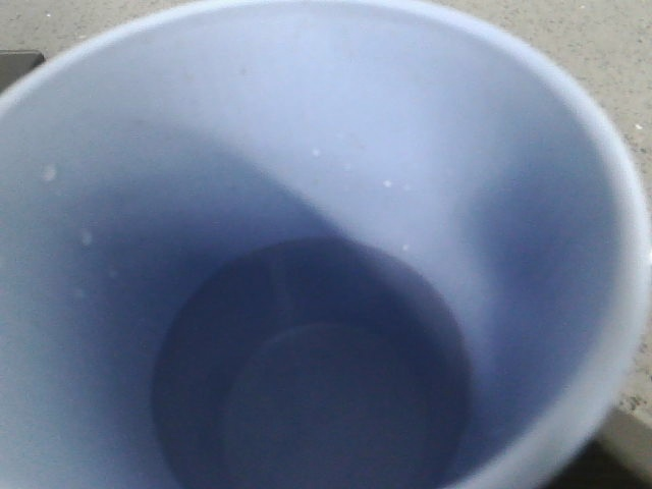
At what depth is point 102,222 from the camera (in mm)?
96

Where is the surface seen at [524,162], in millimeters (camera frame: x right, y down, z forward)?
(34, -12, 88)

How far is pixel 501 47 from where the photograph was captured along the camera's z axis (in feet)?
0.284

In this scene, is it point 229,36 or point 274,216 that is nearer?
point 229,36

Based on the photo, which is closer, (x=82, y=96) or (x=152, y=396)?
(x=82, y=96)

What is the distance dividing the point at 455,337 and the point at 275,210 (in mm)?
56

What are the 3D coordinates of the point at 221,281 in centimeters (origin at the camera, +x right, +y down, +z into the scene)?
(-2.8, 1.2, 13.0)

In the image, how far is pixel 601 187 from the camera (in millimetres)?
76

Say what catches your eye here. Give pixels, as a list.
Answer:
- cup (305, 306)

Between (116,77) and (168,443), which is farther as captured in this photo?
(168,443)

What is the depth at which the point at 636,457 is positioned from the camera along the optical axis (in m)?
0.065

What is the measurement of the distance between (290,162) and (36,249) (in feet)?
0.180

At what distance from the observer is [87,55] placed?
8.7cm

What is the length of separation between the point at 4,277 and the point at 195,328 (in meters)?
0.056

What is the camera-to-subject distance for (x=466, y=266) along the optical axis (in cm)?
11.6

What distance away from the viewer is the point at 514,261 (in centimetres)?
9.6

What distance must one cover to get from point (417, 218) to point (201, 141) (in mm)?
54

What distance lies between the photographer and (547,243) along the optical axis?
8.5 cm
